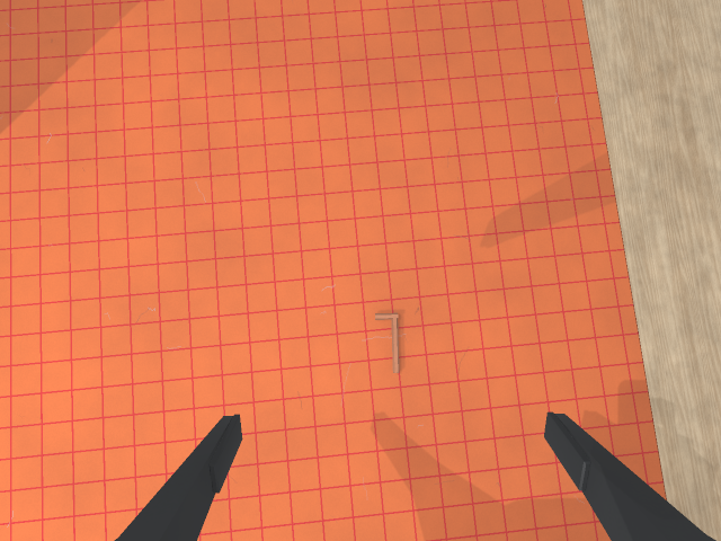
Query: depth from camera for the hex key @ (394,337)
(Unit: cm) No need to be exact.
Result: 22 cm
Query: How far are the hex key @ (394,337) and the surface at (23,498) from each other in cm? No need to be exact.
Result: 22 cm
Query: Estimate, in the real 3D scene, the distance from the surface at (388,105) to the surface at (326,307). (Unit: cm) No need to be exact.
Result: 13 cm
